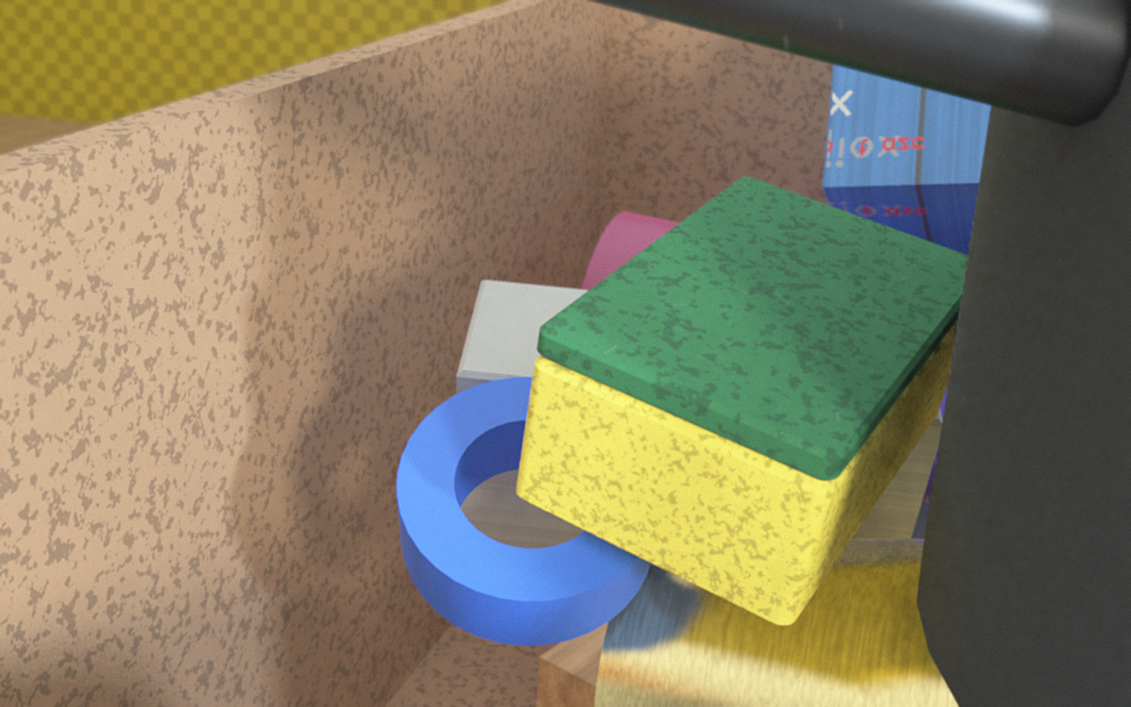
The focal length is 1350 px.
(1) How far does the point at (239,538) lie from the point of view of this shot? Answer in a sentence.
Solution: The point at (239,538) sits about 33.9 cm away.
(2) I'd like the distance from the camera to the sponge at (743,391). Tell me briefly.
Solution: Somewhere near 22.8 cm.
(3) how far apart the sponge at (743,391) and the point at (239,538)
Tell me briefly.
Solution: approx 16.3 cm
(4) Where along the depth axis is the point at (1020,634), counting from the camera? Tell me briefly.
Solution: 19.5 cm from the camera.
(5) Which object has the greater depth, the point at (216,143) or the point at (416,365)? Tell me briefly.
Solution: The point at (416,365), I'd say.
